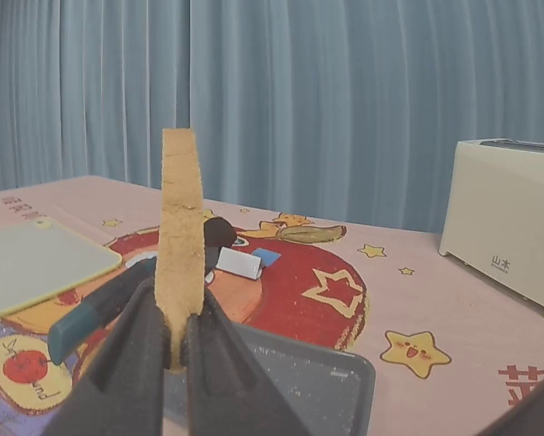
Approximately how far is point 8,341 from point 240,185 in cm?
100.0

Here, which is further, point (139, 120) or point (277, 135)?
point (139, 120)

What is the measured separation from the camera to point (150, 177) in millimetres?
1321

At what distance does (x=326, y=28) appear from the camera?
84.5cm

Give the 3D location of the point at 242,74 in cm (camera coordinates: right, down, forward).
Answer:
(-9.1, -52.7, 99.5)

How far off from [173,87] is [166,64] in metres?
0.121

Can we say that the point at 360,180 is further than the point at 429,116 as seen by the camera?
Yes

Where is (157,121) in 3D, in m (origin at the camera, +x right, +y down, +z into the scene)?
(-0.520, -0.435, 1.208)

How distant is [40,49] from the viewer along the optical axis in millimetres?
1449

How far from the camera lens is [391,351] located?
0.257 metres

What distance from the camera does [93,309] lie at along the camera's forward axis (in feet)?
0.622

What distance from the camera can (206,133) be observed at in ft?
3.687

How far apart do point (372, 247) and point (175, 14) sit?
117.9 cm

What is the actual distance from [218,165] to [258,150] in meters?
0.187

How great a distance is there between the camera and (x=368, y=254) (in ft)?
1.425

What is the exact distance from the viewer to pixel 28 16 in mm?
1426

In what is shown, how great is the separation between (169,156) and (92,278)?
28.8 cm

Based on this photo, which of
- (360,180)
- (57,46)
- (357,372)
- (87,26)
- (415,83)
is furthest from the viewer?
(57,46)

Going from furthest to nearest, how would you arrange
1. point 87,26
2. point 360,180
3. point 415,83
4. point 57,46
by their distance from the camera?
point 57,46 > point 87,26 > point 360,180 > point 415,83

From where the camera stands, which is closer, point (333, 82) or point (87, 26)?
point (333, 82)

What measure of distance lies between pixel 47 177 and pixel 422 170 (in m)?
2.393

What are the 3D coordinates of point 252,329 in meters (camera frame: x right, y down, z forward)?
(-0.013, 0.098, 0.260)

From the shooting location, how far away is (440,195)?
0.900m
